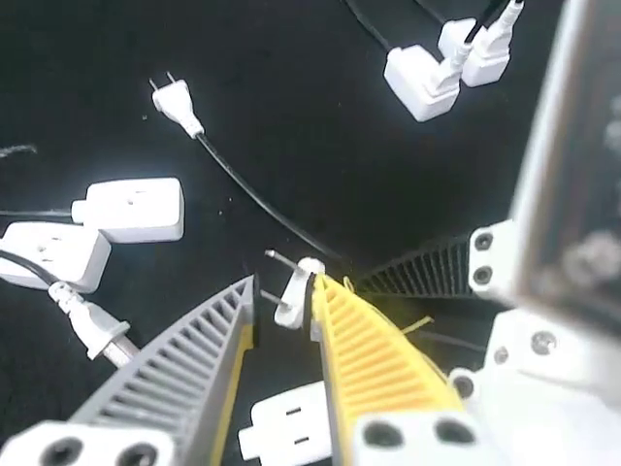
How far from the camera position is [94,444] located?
0.219ft

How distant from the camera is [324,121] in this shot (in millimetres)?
295

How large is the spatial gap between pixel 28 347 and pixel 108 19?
0.243 meters

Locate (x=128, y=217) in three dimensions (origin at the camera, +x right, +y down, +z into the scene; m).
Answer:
(-0.088, -0.004, 0.230)

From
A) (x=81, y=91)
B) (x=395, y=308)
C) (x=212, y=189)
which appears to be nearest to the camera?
(x=395, y=308)

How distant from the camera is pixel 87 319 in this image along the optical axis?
0.199 metres

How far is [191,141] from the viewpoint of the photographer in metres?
0.280

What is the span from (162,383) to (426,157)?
241 mm

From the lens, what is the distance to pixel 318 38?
335 mm

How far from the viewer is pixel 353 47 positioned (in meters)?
0.332

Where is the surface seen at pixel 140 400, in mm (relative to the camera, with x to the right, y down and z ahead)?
(-28, 31, 79)

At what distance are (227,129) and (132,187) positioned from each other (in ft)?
0.256

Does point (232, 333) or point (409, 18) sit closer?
point (232, 333)

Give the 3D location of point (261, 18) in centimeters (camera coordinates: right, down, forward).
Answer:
(-2.9, -16.0, 34.2)

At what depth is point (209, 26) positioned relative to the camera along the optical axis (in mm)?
334

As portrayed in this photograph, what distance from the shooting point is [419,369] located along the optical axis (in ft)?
0.277

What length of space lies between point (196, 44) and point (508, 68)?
23.2 centimetres

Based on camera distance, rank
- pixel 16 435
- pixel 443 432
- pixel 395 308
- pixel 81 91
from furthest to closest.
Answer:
pixel 81 91 → pixel 16 435 → pixel 395 308 → pixel 443 432

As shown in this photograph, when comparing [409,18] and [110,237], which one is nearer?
[110,237]

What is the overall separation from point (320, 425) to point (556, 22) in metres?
0.366

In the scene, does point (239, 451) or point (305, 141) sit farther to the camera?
point (305, 141)

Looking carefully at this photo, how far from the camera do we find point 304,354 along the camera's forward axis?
8.66 inches

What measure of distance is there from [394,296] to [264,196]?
0.129 metres
